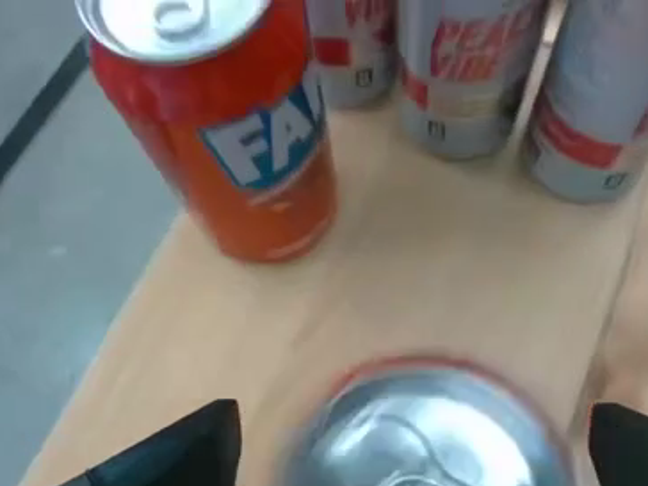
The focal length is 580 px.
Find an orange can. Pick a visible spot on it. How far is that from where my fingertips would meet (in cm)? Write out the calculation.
Where the fingertips would meet: at (418, 426), depth ≈ 11.0 cm
Orange can: at (226, 125), depth ≈ 16.2 cm
Forward = object depth - fingertip depth = 16.2 - 11.0 = 5.2 cm
Right of the fingertips ≈ -4.9 cm
Down from the fingertips ≈ -7.6 cm
Distance = sqrt(forward^2 + right^2 + down^2) = sqrt(5.2^2 + (-4.9)^2 + (-7.6)^2) = 10.4 cm
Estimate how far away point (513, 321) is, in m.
0.24
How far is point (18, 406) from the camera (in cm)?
126.5
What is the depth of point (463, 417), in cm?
19.1
